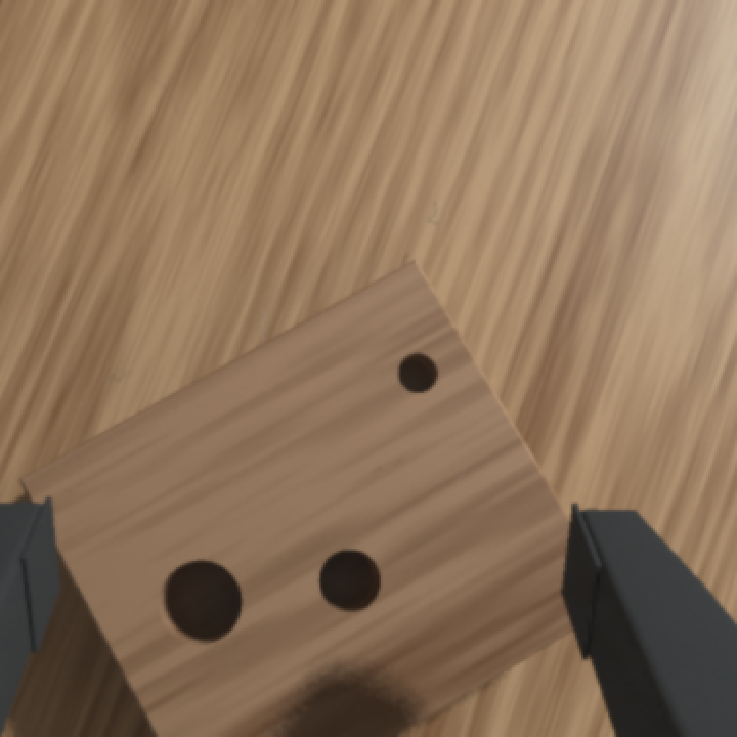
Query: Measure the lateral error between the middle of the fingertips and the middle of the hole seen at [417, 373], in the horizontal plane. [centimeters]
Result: 3.2 centimeters
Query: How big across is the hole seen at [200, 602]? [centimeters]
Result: 1.3 centimeters
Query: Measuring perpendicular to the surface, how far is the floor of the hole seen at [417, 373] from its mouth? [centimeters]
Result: 0.7 centimeters
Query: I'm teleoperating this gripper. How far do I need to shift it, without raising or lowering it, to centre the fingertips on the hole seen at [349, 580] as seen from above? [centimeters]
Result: 0.9 centimeters
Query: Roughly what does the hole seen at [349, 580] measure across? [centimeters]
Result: 1.0 centimeters
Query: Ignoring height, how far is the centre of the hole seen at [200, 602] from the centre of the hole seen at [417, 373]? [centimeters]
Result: 4.9 centimeters
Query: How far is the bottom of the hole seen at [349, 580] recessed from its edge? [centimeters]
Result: 1.4 centimeters
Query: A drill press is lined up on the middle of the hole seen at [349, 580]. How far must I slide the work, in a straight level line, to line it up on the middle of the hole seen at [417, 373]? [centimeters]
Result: 3.4 centimeters
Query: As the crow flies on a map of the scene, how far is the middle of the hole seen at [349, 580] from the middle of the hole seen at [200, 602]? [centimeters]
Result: 2.3 centimeters
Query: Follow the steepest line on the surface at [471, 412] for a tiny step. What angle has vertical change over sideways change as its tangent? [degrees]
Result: 0 degrees
